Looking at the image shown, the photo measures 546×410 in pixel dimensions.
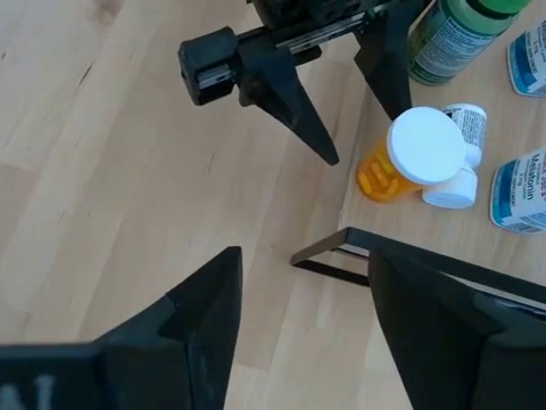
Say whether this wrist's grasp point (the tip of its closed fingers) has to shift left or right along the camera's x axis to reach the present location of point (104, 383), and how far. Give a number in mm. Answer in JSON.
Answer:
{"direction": "left", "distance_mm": 27}

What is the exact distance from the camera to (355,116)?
1.442 feet

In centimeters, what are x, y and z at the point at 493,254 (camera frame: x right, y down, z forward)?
(15.8, 3.6, 26.4)

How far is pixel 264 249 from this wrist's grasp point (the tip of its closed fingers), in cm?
28.0

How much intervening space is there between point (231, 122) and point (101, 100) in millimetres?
144

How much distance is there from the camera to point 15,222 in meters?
0.359

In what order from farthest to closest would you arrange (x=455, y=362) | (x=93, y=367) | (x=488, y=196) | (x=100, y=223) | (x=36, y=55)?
(x=36, y=55)
(x=100, y=223)
(x=488, y=196)
(x=455, y=362)
(x=93, y=367)

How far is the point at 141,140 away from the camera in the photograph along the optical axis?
0.397 m

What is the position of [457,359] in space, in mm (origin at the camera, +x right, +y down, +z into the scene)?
(32, 26, 63)

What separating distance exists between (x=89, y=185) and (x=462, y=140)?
34.4cm

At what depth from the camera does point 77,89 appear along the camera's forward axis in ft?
1.314

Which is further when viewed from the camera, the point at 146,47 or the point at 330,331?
the point at 146,47

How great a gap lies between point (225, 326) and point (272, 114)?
18.7 cm

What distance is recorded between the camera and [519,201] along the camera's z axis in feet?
0.811

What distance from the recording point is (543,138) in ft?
0.959

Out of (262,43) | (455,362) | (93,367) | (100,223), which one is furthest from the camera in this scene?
(100,223)

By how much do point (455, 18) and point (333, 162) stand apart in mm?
124

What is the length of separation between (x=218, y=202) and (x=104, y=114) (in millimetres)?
159

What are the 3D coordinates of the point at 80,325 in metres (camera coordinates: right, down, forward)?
(-0.183, 0.114, 0.345)

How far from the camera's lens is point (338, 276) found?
389mm

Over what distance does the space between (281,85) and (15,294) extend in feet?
1.052

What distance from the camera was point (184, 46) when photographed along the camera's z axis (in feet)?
0.658

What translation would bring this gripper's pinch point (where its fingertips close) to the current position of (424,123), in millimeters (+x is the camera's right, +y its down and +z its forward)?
(77, -64, 99)

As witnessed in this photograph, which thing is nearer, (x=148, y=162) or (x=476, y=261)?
(x=476, y=261)

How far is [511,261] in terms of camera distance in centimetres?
26.4

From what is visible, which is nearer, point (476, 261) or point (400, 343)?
point (400, 343)

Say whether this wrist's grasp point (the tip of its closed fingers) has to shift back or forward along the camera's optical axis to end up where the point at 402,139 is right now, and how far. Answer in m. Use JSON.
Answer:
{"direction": "forward", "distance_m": 0.096}
